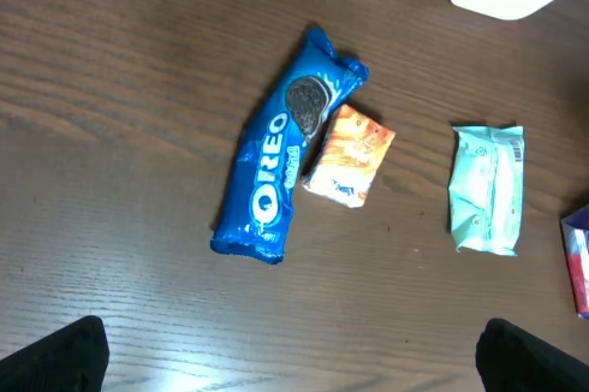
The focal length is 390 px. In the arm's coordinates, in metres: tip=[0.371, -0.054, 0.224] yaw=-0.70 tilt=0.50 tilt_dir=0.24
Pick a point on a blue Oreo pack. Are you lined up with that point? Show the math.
Blue Oreo pack: pixel (323, 78)
Where the gripper would land: (200, 227)
Offset right in the image ≈ 0.091 m
Offset up in the image ≈ 0.117 m
Image right, in the arm's axes = (cos(yaw), sin(yaw)) = (cos(-0.70), sin(-0.70)) = (0.765, -0.644)
Image up, in the arm's axes = (-sin(yaw), cos(yaw)) = (0.644, 0.765)
Move = offset right × image right + offset up × image up = 0.091 × (0.765, -0.644) + 0.117 × (0.644, 0.765) = (0.145, 0.031) m
Target = tip + move = (0.371, -0.054) + (0.145, 0.031) = (0.516, -0.023) m
Distance to move = √(0.145² + 0.031²) = 0.148 m
Lined up (within 0.02 m)? 0.148 ≥ 0.02, so no
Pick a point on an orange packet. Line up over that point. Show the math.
Orange packet: pixel (357, 140)
Where the gripper would land: (200, 227)
Offset right in the image ≈ 0.120 m
Offset up in the image ≈ 0.071 m
Image right, in the arm's axes = (cos(yaw), sin(yaw)) = (cos(-0.70), sin(-0.70)) = (0.765, -0.644)
Image up, in the arm's axes = (-sin(yaw), cos(yaw)) = (0.644, 0.765)
Move = offset right × image right + offset up × image up = 0.120 × (0.765, -0.644) + 0.071 × (0.644, 0.765) = (0.138, -0.023) m
Target = tip + move = (0.371, -0.054) + (0.138, -0.023) = (0.509, -0.077) m
Distance to move = √(0.138² + (-0.023)²) = 0.140 m
Already lined up (within 0.02 m)? 0.140 ≥ 0.02, so no
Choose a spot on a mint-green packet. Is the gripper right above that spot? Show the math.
Mint-green packet: pixel (486, 180)
Where the gripper would land: (200, 227)
Offset right in the image ≈ 0.255 m
Offset up in the image ≈ 0.040 m
Image right, in the arm's axes = (cos(yaw), sin(yaw)) = (cos(-0.70), sin(-0.70)) = (0.765, -0.644)
Image up, in the arm's axes = (-sin(yaw), cos(yaw)) = (0.644, 0.765)
Move = offset right × image right + offset up × image up = 0.255 × (0.765, -0.644) + 0.040 × (0.644, 0.765) = (0.221, -0.134) m
Target = tip + move = (0.371, -0.054) + (0.221, -0.134) = (0.592, -0.188) m
Distance to move = √(0.221² + (-0.134)²) = 0.258 m
Lined up (within 0.02 m)? 0.258 ≥ 0.02, so no
